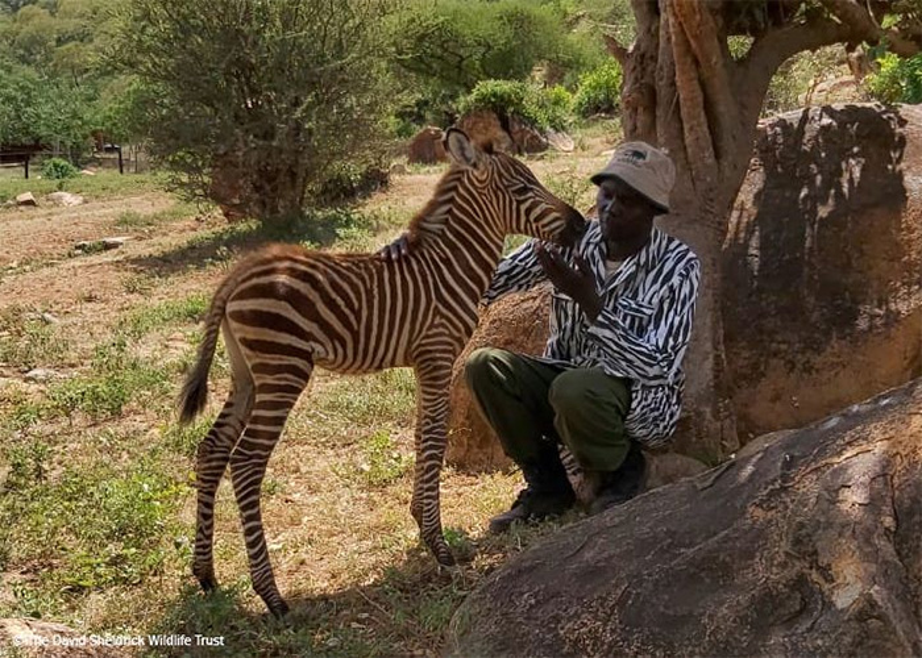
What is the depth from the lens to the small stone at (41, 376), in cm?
773.0
